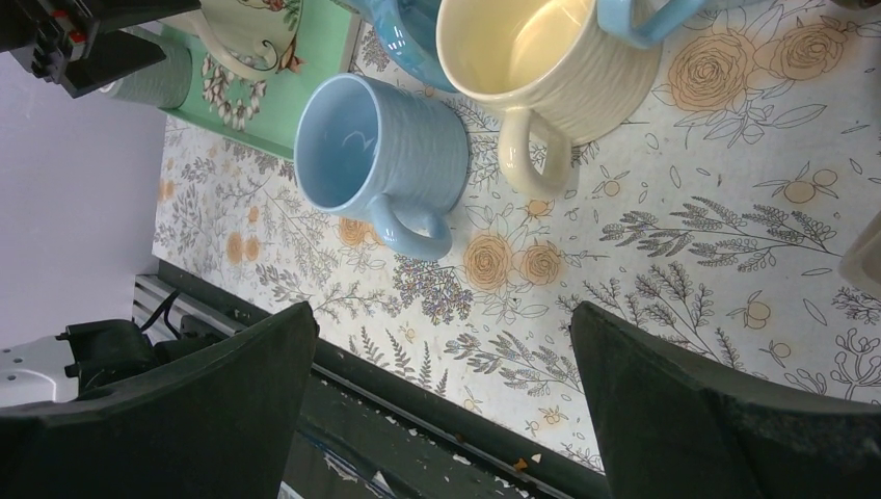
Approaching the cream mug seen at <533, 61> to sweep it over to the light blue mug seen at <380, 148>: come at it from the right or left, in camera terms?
right

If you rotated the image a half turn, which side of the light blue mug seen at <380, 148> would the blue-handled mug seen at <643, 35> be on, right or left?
left

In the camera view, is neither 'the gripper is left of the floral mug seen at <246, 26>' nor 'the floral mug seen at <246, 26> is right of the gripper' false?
no

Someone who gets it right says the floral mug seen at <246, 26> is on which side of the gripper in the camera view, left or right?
left

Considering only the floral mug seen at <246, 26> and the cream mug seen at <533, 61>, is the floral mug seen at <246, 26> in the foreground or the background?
the background

